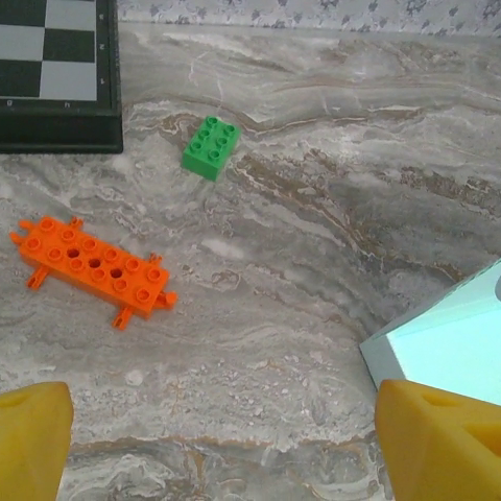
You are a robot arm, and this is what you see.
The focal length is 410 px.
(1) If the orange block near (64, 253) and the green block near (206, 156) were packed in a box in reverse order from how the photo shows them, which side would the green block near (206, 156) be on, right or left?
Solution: Left.
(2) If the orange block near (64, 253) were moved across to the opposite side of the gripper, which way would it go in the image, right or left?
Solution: Right.
